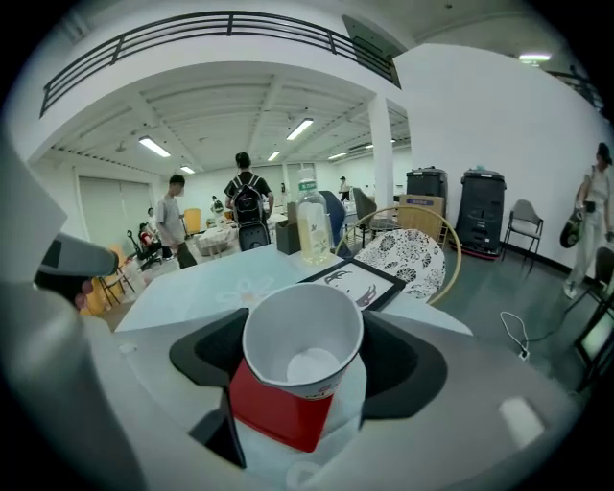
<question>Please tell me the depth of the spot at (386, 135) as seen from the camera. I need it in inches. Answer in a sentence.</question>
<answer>The spot at (386, 135) lies at roughly 70.2 inches from the camera.</answer>
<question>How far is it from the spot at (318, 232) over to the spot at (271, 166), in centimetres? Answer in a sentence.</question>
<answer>The 3D distance between the spot at (318, 232) and the spot at (271, 166) comes to 569.3 centimetres.</answer>
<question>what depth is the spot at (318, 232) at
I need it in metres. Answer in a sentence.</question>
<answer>Looking through the camera, the spot at (318, 232) is about 0.356 metres away.</answer>
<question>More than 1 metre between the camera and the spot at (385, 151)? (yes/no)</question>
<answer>Yes.</answer>
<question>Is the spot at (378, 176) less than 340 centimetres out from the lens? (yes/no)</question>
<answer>Yes.</answer>
